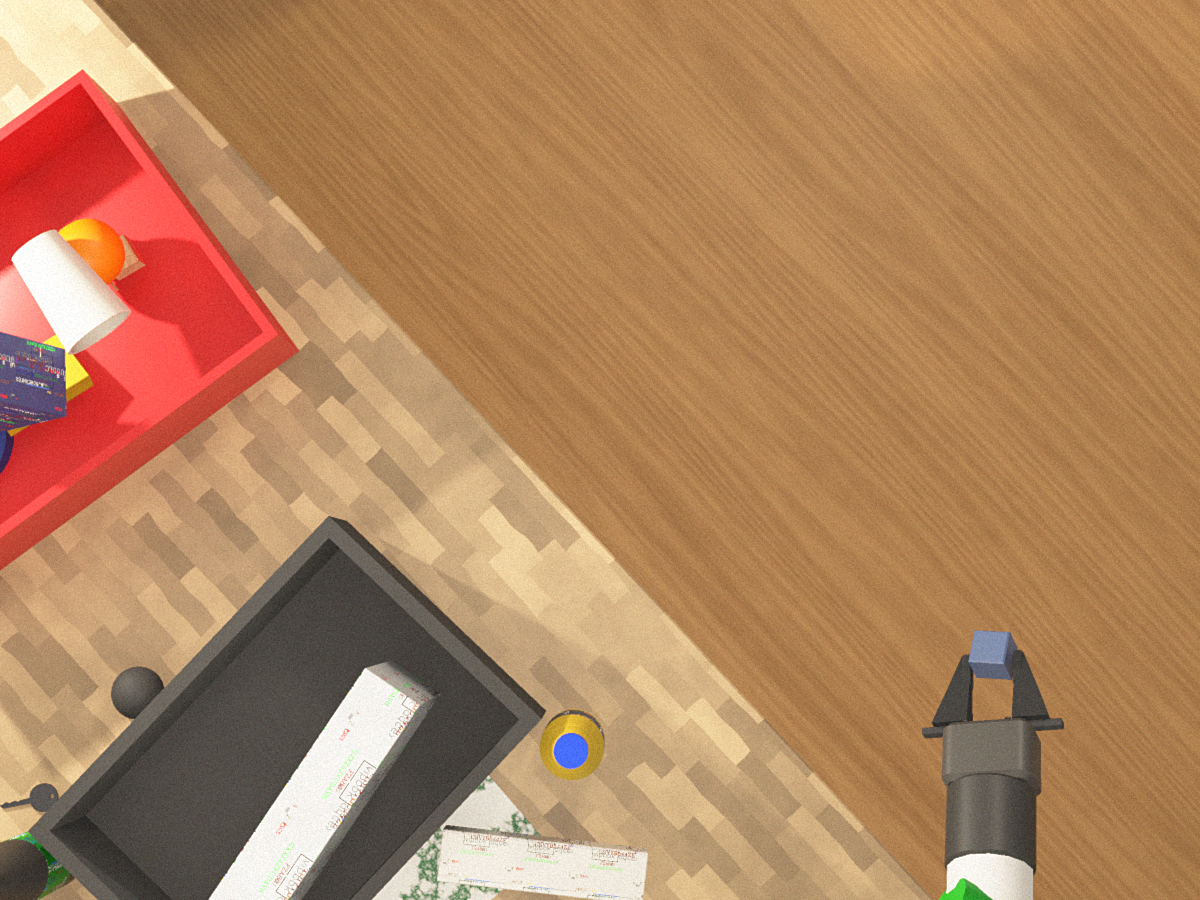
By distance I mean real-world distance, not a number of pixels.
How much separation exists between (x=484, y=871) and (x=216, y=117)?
1282mm

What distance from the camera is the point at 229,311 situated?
1853mm

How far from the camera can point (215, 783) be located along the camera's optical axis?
1821mm

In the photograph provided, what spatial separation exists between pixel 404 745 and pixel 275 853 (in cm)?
21.4

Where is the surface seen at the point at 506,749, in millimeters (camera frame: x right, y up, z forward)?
(-82, -262, 1705)

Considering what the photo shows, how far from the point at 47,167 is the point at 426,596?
0.550 m

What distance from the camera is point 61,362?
5.671ft

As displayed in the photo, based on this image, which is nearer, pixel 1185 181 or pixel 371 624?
pixel 371 624

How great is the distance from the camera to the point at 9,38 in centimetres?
187.7

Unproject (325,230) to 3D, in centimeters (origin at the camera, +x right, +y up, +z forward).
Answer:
(-37.3, 29.8, 264.1)

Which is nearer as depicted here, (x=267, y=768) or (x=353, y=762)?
(x=353, y=762)

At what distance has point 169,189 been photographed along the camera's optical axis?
1744 millimetres

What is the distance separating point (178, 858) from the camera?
5.958 feet

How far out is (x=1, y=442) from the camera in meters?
1.822

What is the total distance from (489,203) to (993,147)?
0.689 meters

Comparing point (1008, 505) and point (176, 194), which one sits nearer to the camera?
point (176, 194)

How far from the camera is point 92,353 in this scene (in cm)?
185.1
